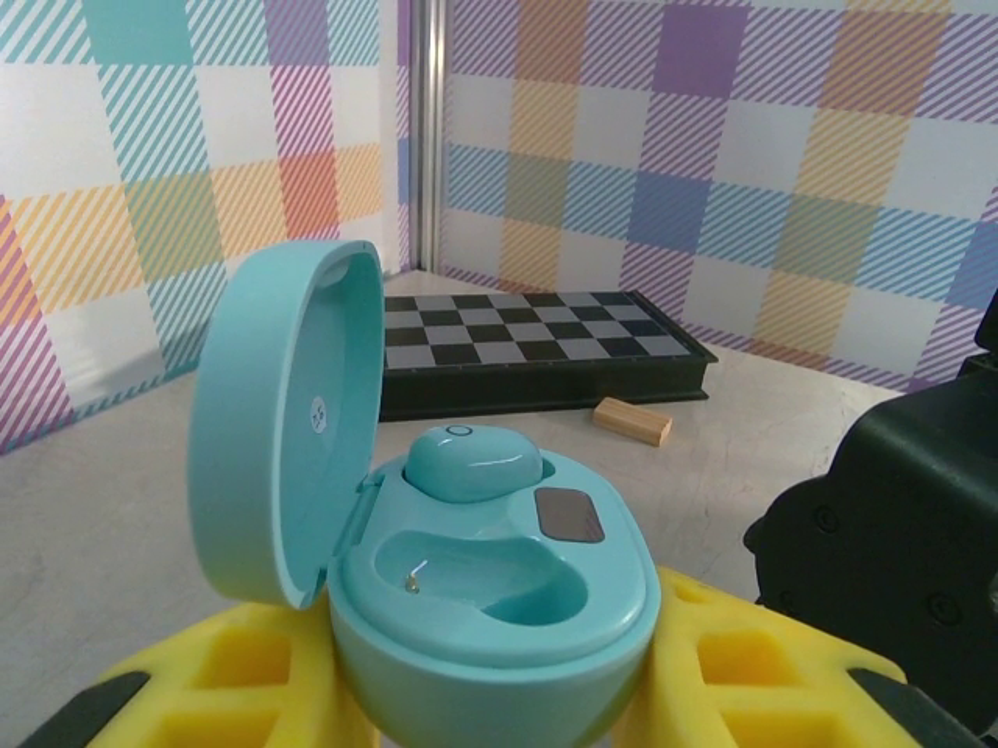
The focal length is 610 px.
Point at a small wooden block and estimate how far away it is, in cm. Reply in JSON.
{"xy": [643, 424], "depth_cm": 50.6}
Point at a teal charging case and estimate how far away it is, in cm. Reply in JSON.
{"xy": [487, 569], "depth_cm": 7.5}
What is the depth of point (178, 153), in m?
0.54
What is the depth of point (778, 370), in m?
0.65
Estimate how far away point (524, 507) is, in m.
0.08
